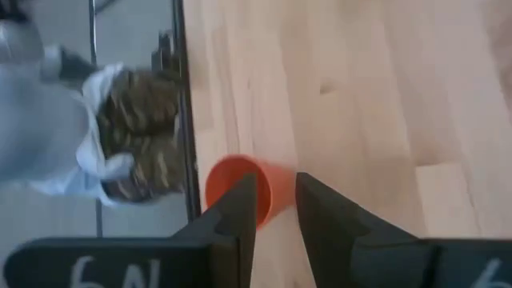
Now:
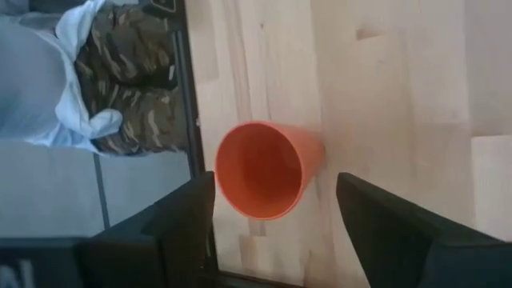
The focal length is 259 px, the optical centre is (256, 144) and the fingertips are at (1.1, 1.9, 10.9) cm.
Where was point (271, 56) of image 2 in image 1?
[255, 108]
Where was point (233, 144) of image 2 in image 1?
[220, 176]
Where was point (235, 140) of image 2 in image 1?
[222, 172]
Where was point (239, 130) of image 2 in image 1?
[225, 163]
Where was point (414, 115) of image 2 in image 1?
[368, 151]
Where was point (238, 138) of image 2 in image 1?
[224, 171]
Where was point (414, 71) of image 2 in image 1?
[364, 117]
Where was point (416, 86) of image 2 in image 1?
[367, 128]
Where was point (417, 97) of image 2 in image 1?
[369, 136]
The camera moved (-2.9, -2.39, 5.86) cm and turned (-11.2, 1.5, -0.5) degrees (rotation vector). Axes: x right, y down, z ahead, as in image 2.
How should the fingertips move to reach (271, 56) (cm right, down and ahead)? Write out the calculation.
In image 1: (255, 108)
Lens distortion: small
Corrected for the turn = (255, 108) rotated by (11.2, -1.5, 0.5) degrees = (249, 54)
Disparity in x = 249 − 271 = -22 px
Pixels from centre = 249 − 256 = -7 px
Depth = (focal length × move right − pixels from centre × move ahead) ÷ disparity = (259 × (-2.9) − (-7) × 5.86) ÷ (-22) = (-751.1 − (-41.02)) ÷ (-22) = -710.08 ÷ (-22) = 32.3 cm
Right of the camera = (x − centre x) × depth ÷ focal length = (271 − 256) × 32.3 ÷ 259 = 1.9 cm
Down from the camera = (y − centre y) × depth ÷ focal length = (56 − 144) × 32.3 ÷ 259 = -11.0 cm
Offset = (right, down, depth) − fingertips = (1.9, -11.0, 32.3) − (1.1, 1.9, 10.9) = (0.8, -12.9, 21.4) cm
Would closing now pinch that exact spot? no
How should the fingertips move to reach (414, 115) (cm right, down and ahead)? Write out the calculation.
In image 1: (368, 151)
Lens distortion: small
Corrected for the turn = (368, 151) rotated by (11.2, -1.5, 0.5) degrees = (362, 101)
Disparity in x = 362 − 414 = -52 px
Pixels from centre = 362 − 256 = 106 px
Depth = (focal length × move right − pixels from centre × move ahead) ÷ disparity = (259 × (-2.9) − 106 × 5.86) ÷ (-52) = (-751.1 − 621.16) ÷ (-52) = -1372.26 ÷ (-52) = 26.4 cm
Right of the camera = (x − centre x) × depth ÷ focal length = (414 − 256) × 26.4 ÷ 259 = 16.1 cm
Down from the camera = (y − centre y) × depth ÷ focal length = (115 − 144) × 26.4 ÷ 259 = -3.0 cm
Offset = (right, down, depth) − fingertips = (16.1, -3.0, 26.4) − (1.1, 1.9, 10.9) = (15.0, -4.9, 15.5) cm
Would closing now pinch that exact spot? no
